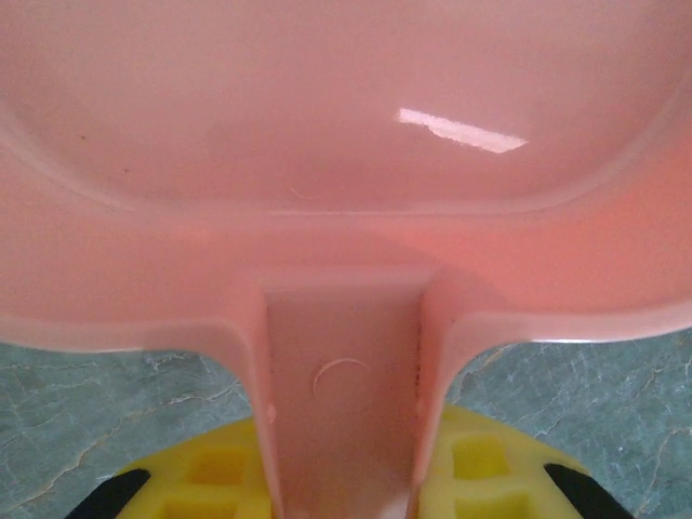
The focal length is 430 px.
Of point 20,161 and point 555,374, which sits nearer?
point 20,161

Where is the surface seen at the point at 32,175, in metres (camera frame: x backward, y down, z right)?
(-0.073, -0.015, -0.053)

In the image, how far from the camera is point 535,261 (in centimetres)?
6.4

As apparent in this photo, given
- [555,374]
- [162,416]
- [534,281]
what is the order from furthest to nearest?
1. [555,374]
2. [162,416]
3. [534,281]

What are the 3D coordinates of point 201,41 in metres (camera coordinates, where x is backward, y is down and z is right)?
(-0.071, -0.037, -0.023)

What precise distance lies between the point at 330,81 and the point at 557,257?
4.7 centimetres

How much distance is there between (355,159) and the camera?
0.249 ft

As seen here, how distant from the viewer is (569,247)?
66 mm

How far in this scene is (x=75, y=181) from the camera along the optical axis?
7.5cm

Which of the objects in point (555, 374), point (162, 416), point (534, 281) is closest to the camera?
point (534, 281)

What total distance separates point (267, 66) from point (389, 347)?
0.166ft

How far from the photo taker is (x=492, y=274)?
6.1cm

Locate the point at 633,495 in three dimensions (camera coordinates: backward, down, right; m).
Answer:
(-0.394, 0.220, 0.273)

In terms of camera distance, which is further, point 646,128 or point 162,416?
point 162,416

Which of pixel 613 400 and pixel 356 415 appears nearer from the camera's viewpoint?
pixel 356 415

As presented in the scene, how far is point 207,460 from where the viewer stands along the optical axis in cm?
6.8

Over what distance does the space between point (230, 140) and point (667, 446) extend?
0.516 meters

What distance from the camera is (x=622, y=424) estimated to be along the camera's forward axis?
391mm

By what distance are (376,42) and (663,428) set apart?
0.498 metres

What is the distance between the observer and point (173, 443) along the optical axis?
0.265m

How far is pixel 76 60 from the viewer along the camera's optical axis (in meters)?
0.072
